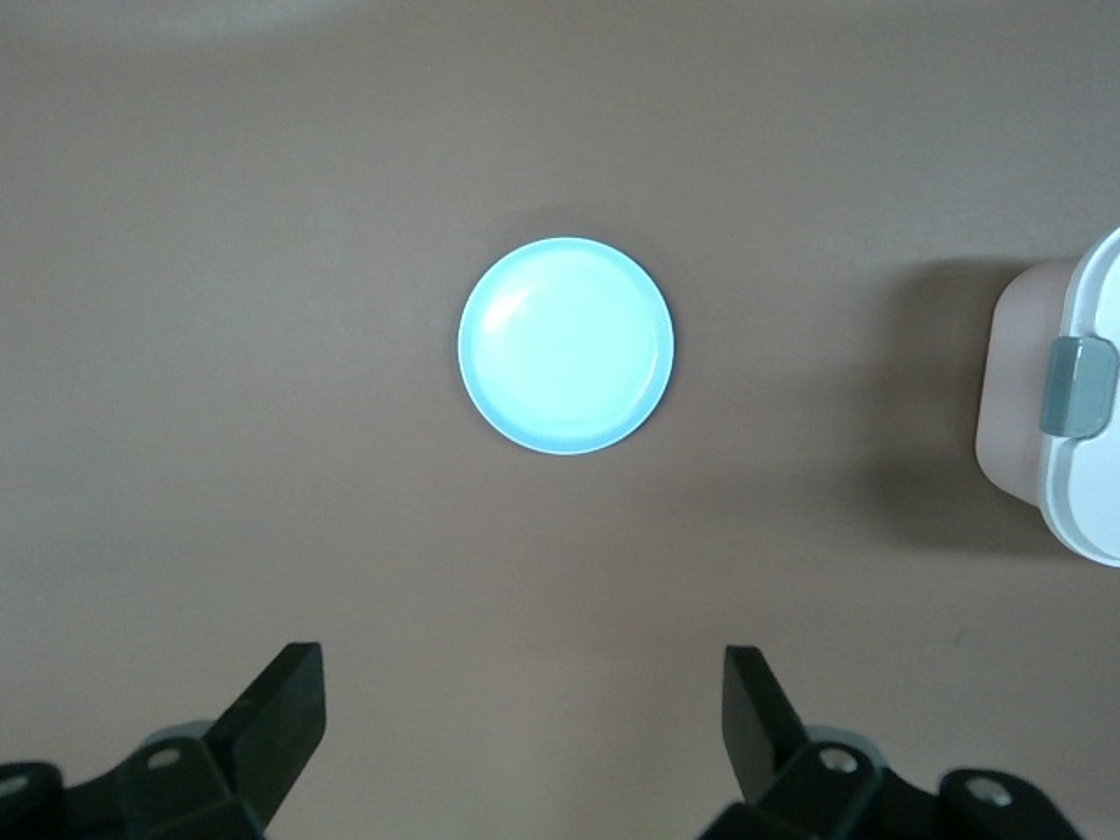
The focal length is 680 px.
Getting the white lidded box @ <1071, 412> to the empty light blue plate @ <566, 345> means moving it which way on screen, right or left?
Left
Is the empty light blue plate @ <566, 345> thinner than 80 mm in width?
Nope
